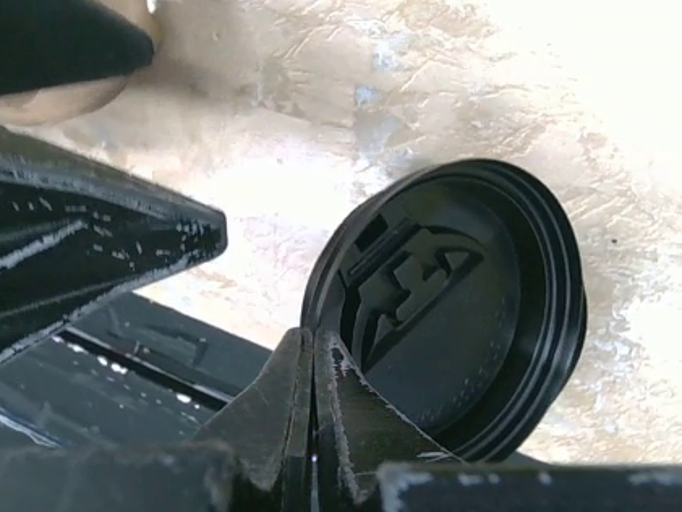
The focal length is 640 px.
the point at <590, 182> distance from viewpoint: 24 centimeters
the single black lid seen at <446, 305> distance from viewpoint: 18 centimeters
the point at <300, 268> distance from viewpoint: 29 centimeters
